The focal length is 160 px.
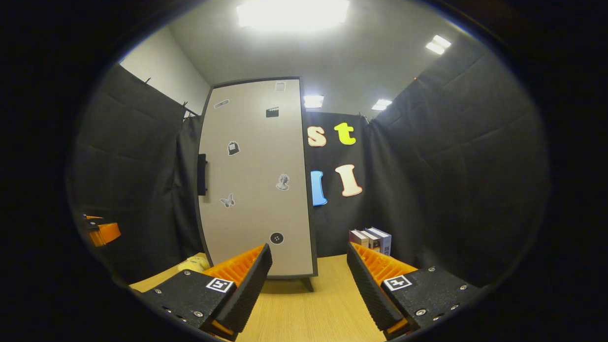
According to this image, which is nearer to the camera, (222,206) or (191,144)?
(222,206)

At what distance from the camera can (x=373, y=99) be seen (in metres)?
2.856

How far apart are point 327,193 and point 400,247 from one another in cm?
75.5

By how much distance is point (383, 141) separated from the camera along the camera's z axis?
3.476 ft

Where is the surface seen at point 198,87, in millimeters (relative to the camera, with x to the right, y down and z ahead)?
(-2059, -1851, 2109)

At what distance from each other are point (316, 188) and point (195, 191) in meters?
0.956

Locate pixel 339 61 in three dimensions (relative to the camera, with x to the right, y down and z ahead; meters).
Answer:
(0.564, -2.039, 1.921)

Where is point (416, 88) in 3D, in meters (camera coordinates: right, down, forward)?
(0.648, -0.552, 0.613)

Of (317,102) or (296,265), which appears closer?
(296,265)

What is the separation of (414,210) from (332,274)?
601 millimetres

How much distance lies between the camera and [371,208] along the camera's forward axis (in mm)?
1128

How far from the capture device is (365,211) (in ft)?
3.822

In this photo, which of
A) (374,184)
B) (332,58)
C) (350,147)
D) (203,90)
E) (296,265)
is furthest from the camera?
(203,90)

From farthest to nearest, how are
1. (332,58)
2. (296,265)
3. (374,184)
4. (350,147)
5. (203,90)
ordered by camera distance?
(203,90)
(332,58)
(350,147)
(374,184)
(296,265)

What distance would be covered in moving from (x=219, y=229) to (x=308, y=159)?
39.0cm

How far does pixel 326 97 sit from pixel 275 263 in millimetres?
3314

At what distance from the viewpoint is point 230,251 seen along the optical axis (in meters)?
0.418

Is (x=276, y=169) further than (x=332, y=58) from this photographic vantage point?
No

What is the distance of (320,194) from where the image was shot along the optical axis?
48.98 inches

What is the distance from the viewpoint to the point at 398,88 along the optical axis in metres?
2.356

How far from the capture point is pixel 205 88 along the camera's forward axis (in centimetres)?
227.5

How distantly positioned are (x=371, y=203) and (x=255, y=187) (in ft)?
3.276

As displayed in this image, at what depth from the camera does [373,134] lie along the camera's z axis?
3.920 ft
